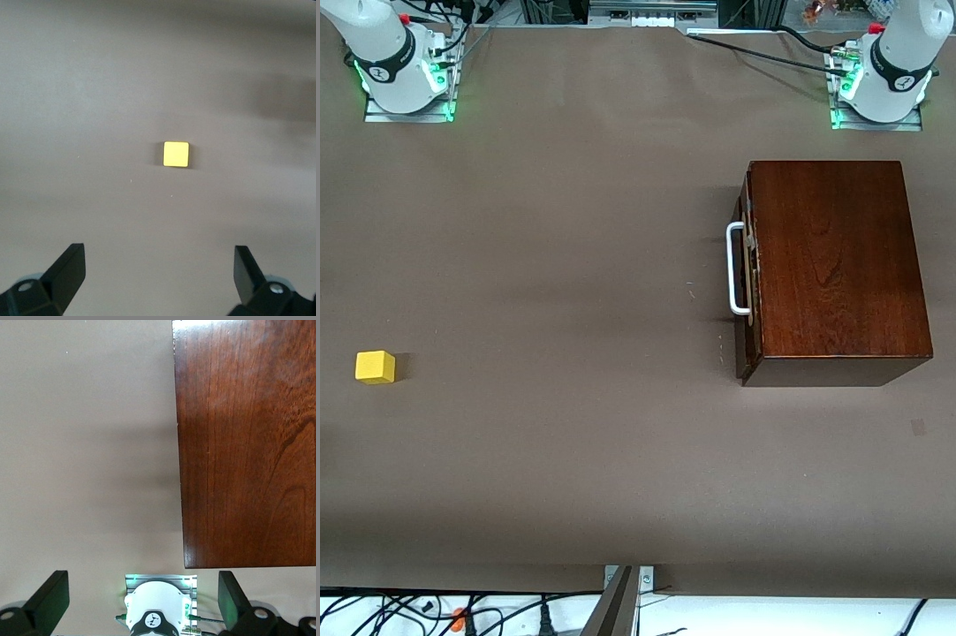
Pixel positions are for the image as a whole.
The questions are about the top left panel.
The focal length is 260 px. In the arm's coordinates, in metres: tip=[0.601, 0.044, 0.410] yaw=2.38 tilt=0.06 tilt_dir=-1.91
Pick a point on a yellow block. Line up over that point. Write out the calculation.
Yellow block: pixel (177, 153)
Spot straight below the gripper: (176, 174)
Gap right in the picture ~ 0.003 m
Gap up in the picture ~ 0.049 m
Picture right, in the arm's axes = (cos(yaw), sin(yaw)) = (cos(2.38), sin(2.38)) = (-0.724, 0.690)
Picture up, in the arm's axes = (-sin(yaw), cos(yaw)) = (-0.690, -0.724)
Move = gap right * picture right + gap up * picture up = 0.003 * (-0.724, 0.690) + 0.049 * (-0.690, -0.724) = (-0.036, -0.033) m
New position = tip + move = (0.601, 0.044) + (-0.036, -0.033) = (0.565, 0.011) m
Distance to move = sqrt((-0.036)**2 + (-0.033)**2) = 0.049 m
Lined up before moving (within 0.02 m)? 0.049 >= 0.02, so no
